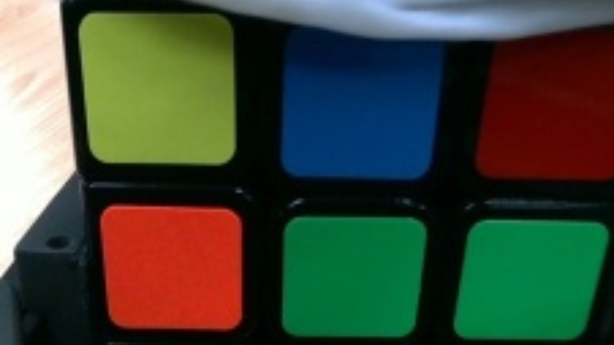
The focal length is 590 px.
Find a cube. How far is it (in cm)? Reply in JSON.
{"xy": [354, 243], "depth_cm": 6.8}
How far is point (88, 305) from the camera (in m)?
0.072
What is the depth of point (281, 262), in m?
0.069
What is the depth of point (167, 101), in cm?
6.5
